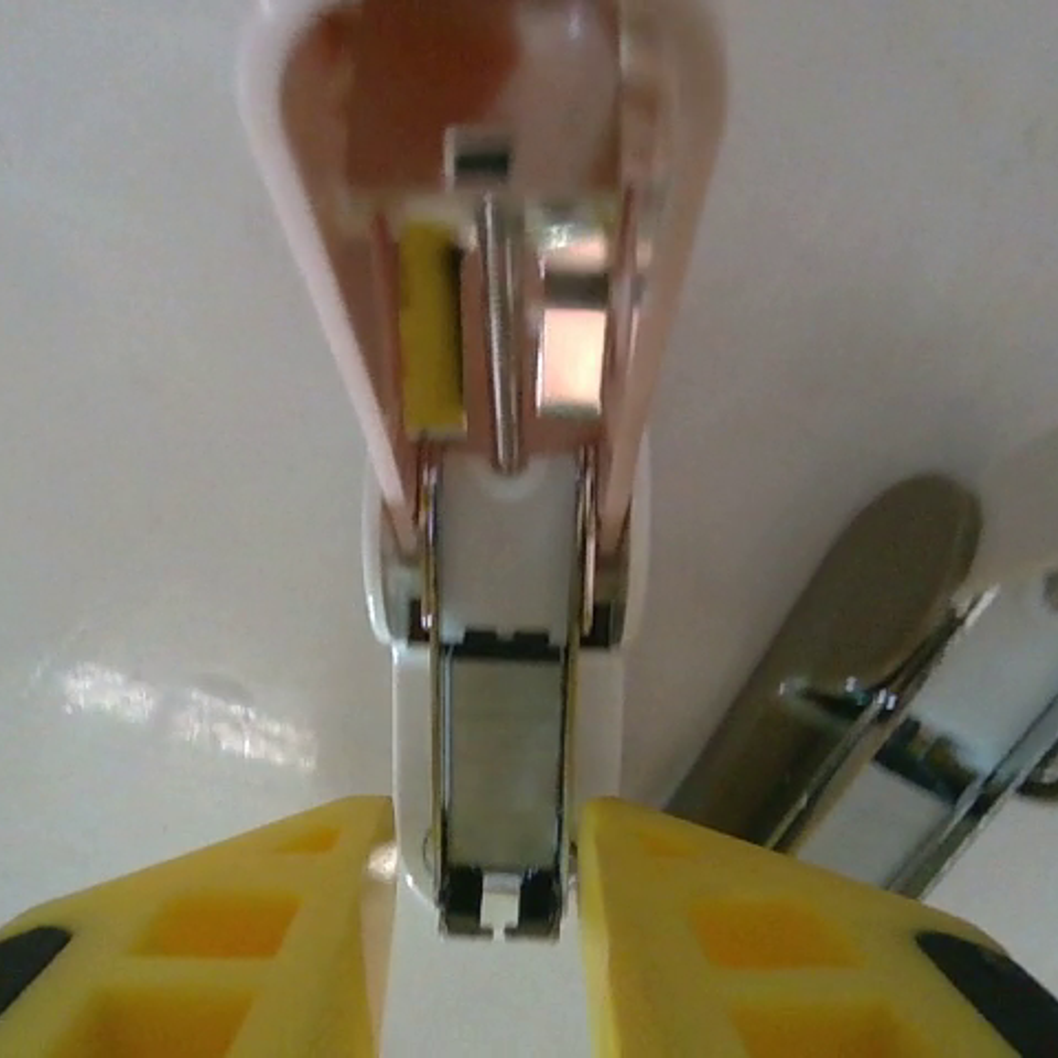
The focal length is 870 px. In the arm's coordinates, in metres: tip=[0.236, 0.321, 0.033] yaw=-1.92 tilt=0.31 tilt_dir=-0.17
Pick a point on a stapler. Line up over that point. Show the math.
Stapler: at (492, 331)
Where the gripper would land: (488, 838)
Offset right in the image ≈ 0.001 m
Offset up in the image ≈ 0.053 m
Image right, in the arm's axes = (cos(yaw), sin(yaw)) = (cos(-1.92), sin(-1.92)) = (-0.342, -0.940)
Image up, in the arm's axes = (-sin(yaw), cos(yaw)) = (0.940, -0.342)
Move = offset right * image right + offset up * image up = 0.001 * (-0.342, -0.940) + 0.053 * (0.940, -0.342) = (0.049, -0.019) m
Goal = tip + move = (0.236, 0.321) + (0.049, -0.019) = (0.285, 0.302) m
Distance to move = sqrt(0.049^2 + (-0.019)^2) = 0.053 m
Lined up before the move (within 0.02 m)? 0.053 >= 0.02, so no
